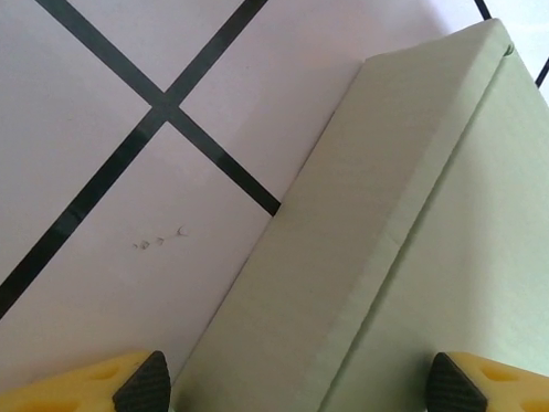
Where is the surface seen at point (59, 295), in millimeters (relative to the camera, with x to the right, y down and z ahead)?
(-42, 18, 87)

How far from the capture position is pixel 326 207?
0.312ft

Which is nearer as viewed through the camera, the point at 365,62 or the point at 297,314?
the point at 297,314

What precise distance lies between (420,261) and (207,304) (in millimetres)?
50

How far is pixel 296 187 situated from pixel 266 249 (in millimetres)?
18

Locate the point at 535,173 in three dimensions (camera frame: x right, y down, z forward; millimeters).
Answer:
(64, -8, 103)

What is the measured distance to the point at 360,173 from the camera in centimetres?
9.3

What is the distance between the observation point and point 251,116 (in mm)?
104

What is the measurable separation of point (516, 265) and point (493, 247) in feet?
0.04

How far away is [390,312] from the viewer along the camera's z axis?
3.22 inches

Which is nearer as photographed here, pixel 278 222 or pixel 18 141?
pixel 18 141

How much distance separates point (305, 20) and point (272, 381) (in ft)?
0.28

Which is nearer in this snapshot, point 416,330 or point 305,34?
point 416,330

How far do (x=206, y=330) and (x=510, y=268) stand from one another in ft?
0.25

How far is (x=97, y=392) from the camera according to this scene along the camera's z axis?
73 mm

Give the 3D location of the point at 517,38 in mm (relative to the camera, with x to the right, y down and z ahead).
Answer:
(89, -62, 156)

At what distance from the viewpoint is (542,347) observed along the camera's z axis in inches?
4.59

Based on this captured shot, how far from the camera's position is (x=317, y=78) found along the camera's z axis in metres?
0.11

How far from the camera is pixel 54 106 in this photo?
83 mm

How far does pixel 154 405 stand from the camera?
3.40 inches
